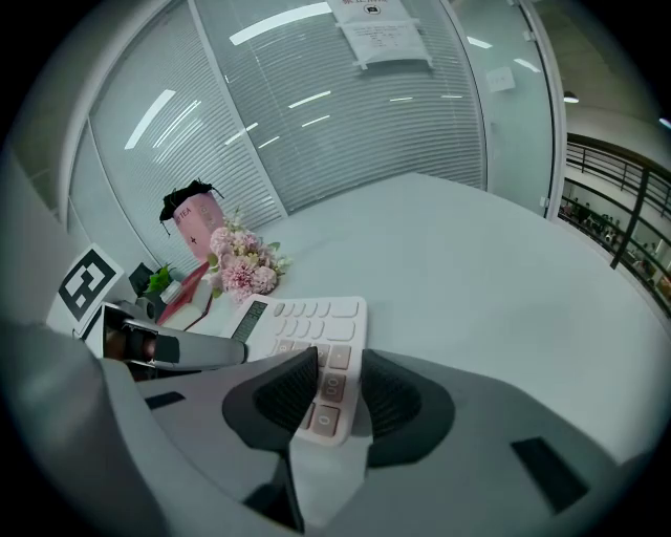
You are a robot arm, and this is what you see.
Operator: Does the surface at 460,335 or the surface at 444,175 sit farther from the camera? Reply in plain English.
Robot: The surface at 444,175, I'd say.
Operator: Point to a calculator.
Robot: 304,319
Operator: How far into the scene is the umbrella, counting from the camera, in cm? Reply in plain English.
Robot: I can't spot any umbrella.
